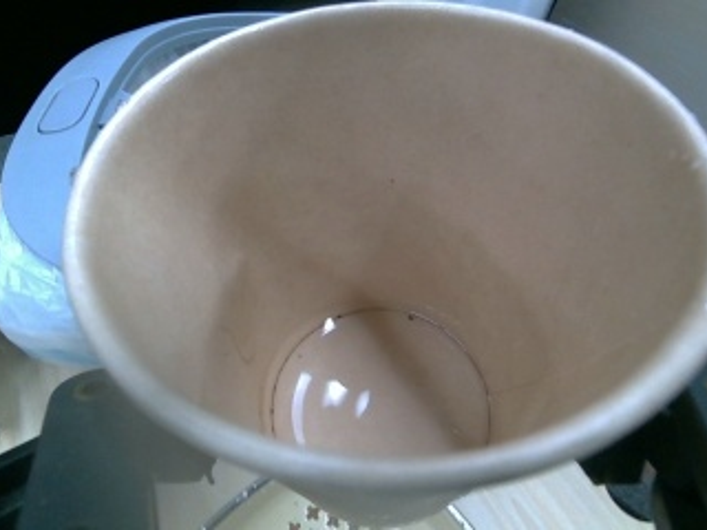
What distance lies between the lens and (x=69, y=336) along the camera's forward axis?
0.550 ft

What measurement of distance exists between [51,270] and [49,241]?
0.011 meters

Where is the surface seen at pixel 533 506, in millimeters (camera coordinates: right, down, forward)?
(127, 171, 342)

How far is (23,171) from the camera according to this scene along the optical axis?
0.188 meters

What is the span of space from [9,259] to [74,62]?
0.121 meters

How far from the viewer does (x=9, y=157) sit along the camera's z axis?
0.635 feet

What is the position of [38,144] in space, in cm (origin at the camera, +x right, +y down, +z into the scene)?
(-13.3, -5.1, 19.6)

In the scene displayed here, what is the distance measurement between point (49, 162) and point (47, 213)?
28 mm

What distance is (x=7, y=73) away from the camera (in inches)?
51.01

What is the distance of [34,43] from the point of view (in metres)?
1.264

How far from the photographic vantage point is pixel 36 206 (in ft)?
0.580

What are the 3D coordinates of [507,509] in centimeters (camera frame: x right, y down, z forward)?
(10.8, 17.2, 34.0)

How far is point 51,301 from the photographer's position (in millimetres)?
165

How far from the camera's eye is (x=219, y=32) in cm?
26.9

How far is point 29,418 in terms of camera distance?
0.366m
